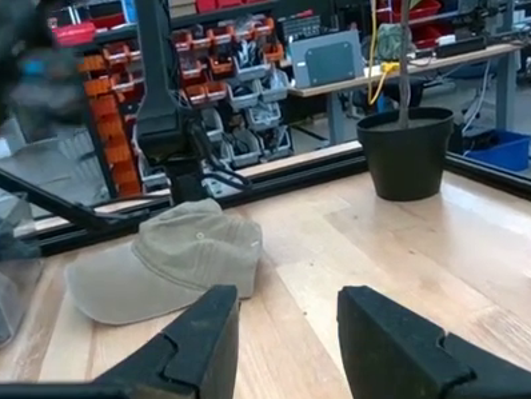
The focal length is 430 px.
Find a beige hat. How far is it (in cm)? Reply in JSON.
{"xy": [195, 250], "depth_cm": 43.2}
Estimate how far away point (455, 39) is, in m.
2.421
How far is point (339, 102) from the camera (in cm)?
227.5
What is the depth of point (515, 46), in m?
2.286
